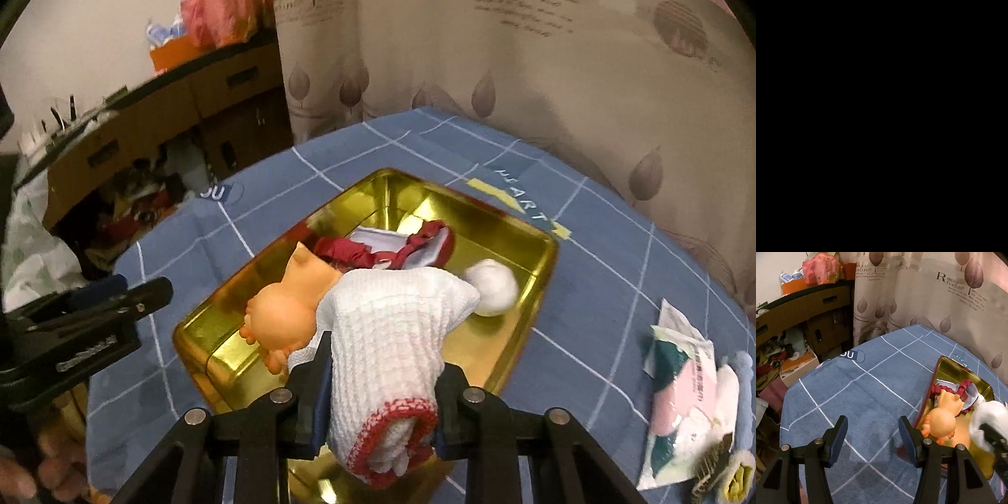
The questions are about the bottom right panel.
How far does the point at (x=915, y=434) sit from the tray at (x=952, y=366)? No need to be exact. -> 24 centimetres
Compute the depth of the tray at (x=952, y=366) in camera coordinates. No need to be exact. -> 26 centimetres
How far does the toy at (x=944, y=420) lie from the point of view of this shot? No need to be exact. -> 15 centimetres
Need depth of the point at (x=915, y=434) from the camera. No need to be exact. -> 8 centimetres
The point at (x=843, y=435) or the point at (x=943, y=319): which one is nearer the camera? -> the point at (x=843, y=435)
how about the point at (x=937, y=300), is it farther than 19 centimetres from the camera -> yep
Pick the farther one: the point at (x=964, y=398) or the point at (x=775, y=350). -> the point at (x=775, y=350)
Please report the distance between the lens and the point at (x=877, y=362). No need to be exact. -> 28 centimetres
